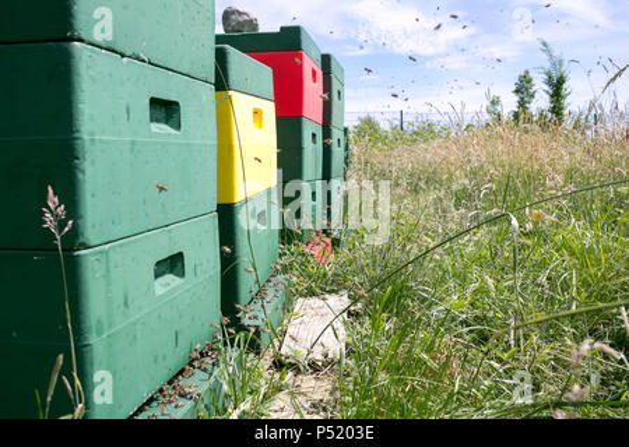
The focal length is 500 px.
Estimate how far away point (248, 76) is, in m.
2.061
